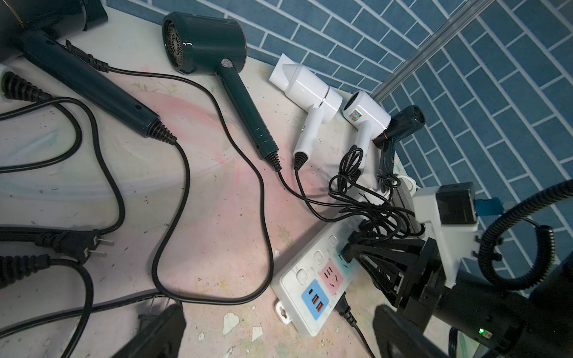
Which way would a fan aimed from the power strip at (309, 285) at the plug at (76, 244) push the air, right or left as seen by the camera?
Left
Facing the same way as the lens, would the plug at (76, 244) be off to your left or right?
Left
